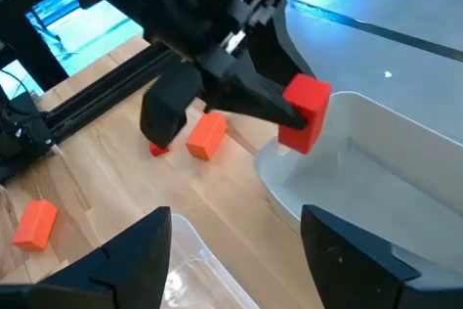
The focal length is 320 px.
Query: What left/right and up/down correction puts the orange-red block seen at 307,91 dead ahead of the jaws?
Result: Right: 6.1 cm, up: 2.4 cm.
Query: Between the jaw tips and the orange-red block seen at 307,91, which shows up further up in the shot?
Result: The orange-red block seen at 307,91.
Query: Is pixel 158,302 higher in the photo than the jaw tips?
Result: No.
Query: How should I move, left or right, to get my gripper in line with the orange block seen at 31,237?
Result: Left.
